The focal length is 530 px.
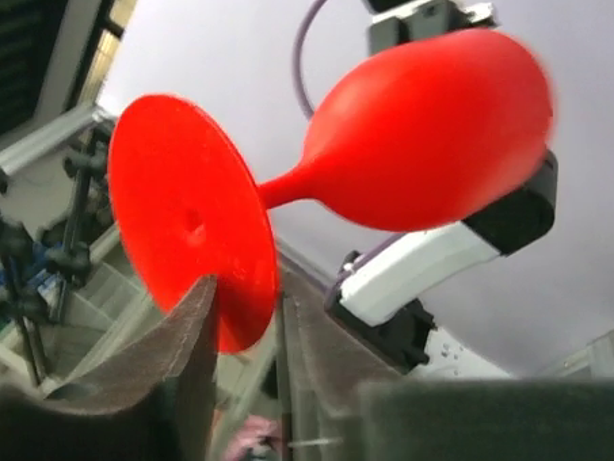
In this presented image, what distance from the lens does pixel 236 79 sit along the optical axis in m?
0.829

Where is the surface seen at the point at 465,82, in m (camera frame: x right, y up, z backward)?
(0.054, 0.051, -0.184)

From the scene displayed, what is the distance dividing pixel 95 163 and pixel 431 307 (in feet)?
2.075

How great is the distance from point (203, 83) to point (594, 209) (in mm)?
619

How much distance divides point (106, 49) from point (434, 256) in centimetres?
266.0

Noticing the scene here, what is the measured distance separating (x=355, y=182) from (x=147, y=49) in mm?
781

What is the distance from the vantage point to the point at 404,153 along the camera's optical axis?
0.582ft

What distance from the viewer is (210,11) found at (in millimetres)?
777

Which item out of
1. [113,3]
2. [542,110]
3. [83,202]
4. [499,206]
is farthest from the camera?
[113,3]

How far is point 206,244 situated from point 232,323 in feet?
0.075

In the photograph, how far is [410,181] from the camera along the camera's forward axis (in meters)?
0.181

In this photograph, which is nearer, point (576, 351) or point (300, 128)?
point (300, 128)

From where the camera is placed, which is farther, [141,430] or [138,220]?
[138,220]

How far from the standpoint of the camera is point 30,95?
2.903 meters

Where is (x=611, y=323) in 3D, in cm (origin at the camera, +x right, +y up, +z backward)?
(48.8, -14.8, -88.0)

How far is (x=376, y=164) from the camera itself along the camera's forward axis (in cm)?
17.5

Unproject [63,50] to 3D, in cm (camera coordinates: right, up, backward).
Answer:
(-132.6, 97.6, -276.8)

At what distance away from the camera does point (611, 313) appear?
86.9cm

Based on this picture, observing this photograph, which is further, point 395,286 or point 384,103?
point 395,286

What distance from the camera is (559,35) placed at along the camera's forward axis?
2.164 ft

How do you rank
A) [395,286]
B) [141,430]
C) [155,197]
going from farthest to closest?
[395,286] → [155,197] → [141,430]

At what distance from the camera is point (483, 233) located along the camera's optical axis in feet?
1.473

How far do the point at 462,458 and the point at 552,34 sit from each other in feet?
2.423
